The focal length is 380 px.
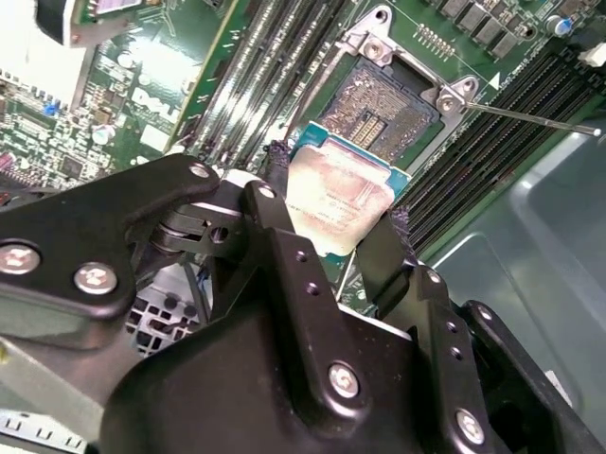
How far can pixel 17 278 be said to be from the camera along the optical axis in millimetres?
54

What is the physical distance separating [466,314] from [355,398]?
66mm

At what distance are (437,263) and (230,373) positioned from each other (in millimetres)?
209

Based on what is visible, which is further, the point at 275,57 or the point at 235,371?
the point at 275,57

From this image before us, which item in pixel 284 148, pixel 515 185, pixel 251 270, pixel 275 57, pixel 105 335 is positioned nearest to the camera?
pixel 105 335

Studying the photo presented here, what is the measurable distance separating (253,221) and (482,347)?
0.236 feet

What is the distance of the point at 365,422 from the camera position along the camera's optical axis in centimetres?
6.5

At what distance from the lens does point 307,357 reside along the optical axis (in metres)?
0.06

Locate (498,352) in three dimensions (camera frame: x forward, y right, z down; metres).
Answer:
(0.099, 0.053, 0.034)

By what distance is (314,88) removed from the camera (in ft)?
0.62

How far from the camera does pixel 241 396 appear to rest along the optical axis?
0.192 feet

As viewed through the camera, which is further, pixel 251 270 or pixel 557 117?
pixel 557 117

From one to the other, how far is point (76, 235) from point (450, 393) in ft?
0.25

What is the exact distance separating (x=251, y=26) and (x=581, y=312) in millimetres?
189

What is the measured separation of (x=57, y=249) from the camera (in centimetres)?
6.2

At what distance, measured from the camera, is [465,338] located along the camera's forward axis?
0.09 meters

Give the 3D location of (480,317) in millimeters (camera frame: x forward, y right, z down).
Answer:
(109, 52, 27)

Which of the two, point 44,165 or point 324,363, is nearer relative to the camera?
point 324,363

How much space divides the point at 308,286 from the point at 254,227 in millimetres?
26

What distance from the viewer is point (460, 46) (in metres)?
0.18

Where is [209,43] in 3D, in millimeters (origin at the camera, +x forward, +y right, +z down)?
(179, -44, -88)

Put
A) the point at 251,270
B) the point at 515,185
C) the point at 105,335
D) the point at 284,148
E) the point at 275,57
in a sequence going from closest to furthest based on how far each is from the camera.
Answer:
the point at 105,335
the point at 251,270
the point at 284,148
the point at 275,57
the point at 515,185

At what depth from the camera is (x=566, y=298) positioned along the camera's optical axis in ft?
0.53
